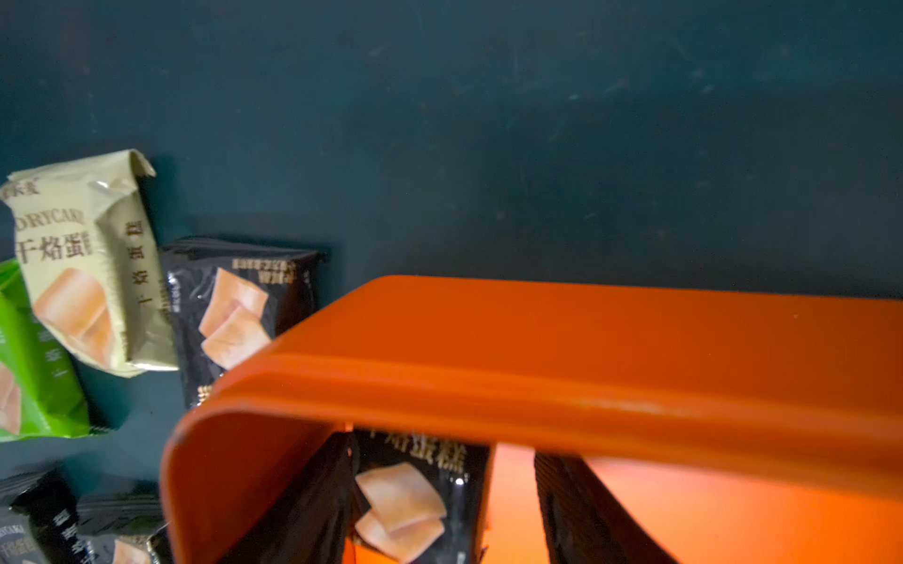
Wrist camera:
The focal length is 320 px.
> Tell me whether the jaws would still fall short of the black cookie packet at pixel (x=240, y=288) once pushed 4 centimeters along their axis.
nope
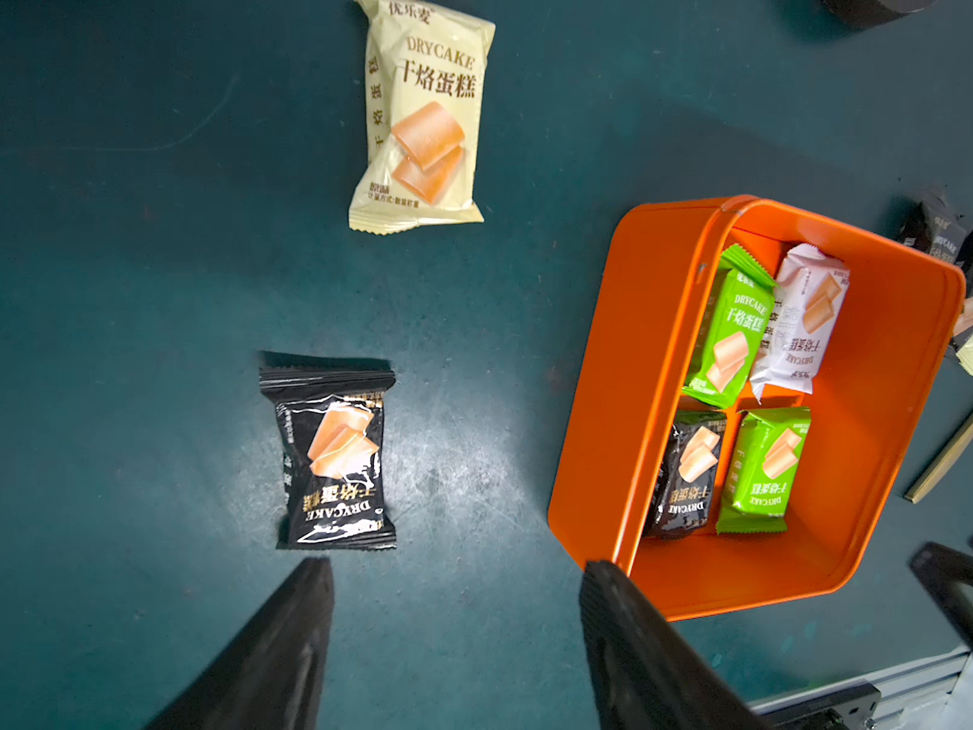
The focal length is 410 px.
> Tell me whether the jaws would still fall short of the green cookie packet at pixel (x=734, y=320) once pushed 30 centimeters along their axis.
nope
